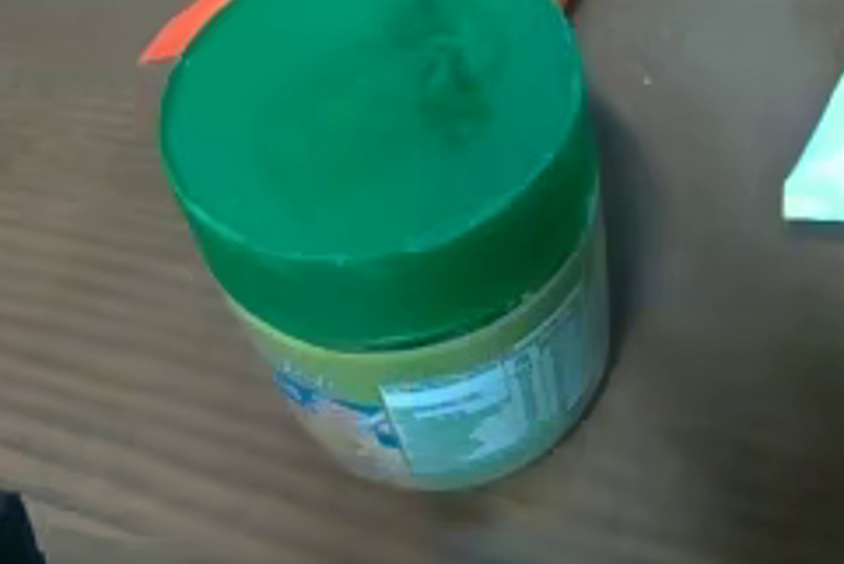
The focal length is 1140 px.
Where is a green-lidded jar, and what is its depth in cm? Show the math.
Pixel: (376, 103)
Edges: (206, 249), (597, 187)
Size in the image = √((597 − 206)² + (249 − 187)²) = 396 px
True size ≈ 5.9 cm
Depth = focal length × true size / size in the image = 1140 × 5.9 / 396 = 17.0 cm
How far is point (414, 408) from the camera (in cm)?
18.4
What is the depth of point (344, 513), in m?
0.217
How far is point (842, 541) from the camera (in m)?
0.208
